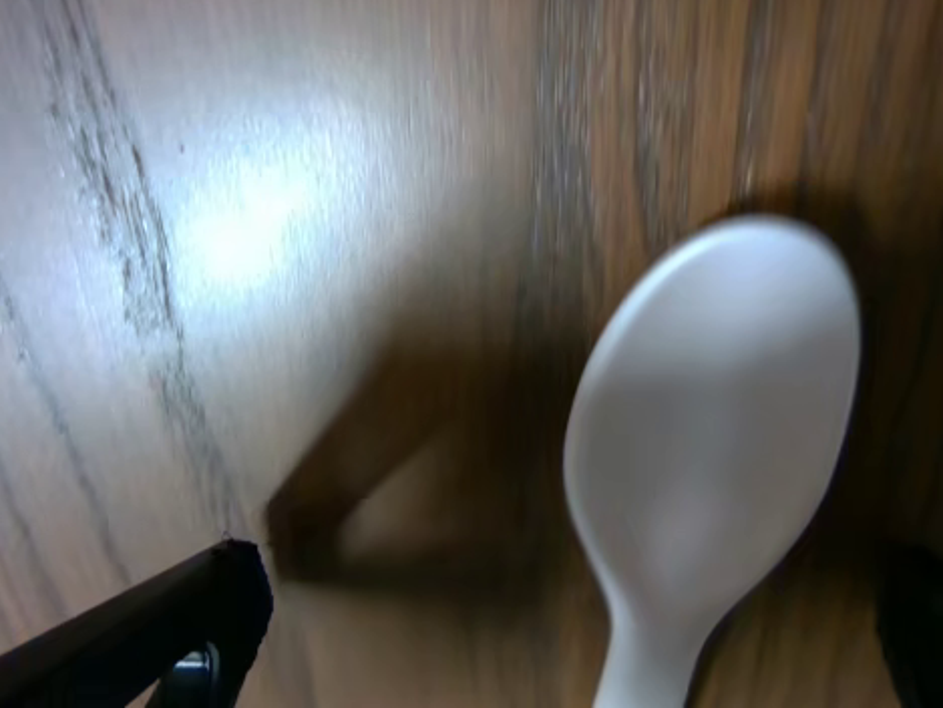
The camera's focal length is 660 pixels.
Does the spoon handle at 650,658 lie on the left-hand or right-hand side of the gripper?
right
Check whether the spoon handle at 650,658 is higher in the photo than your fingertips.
no
